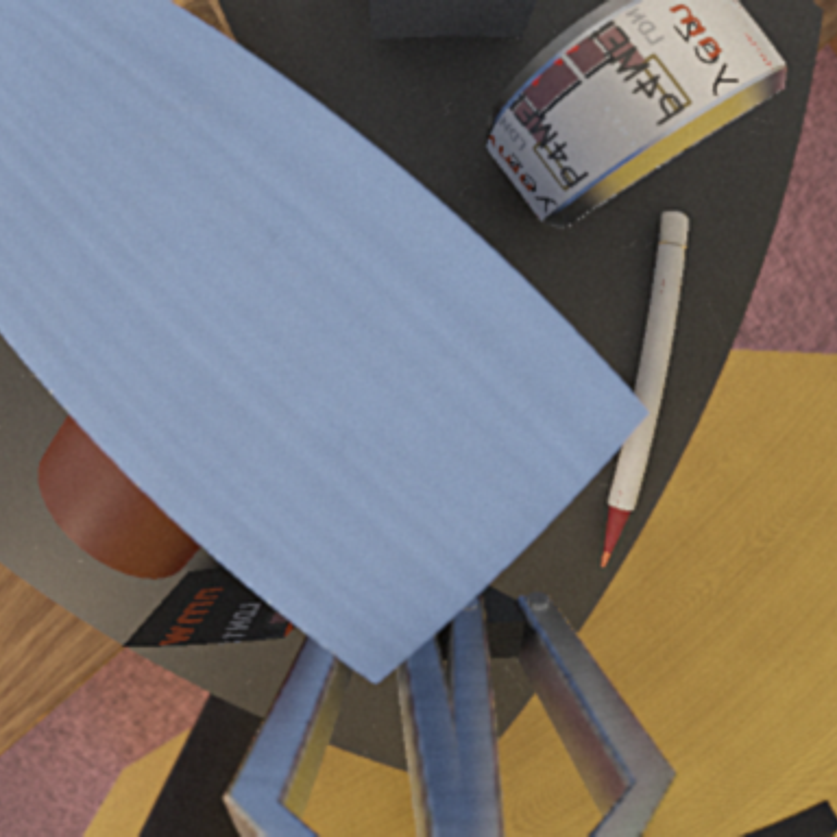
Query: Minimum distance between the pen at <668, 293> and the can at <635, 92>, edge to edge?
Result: roughly 14mm
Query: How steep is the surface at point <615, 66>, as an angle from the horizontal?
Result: roughly 35 degrees
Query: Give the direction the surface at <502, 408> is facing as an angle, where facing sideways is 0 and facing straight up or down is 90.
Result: roughly 90 degrees
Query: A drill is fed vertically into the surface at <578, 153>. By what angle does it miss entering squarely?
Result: roughly 60 degrees
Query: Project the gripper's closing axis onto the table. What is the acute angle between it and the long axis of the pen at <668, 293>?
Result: roughly 80 degrees
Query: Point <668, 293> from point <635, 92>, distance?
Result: roughly 87mm
